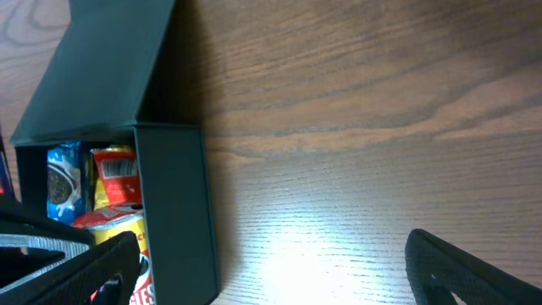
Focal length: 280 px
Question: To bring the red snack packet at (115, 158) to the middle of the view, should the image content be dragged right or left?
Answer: right

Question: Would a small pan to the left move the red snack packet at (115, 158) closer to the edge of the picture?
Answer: no

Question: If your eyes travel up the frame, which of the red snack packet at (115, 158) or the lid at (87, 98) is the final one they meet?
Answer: the lid

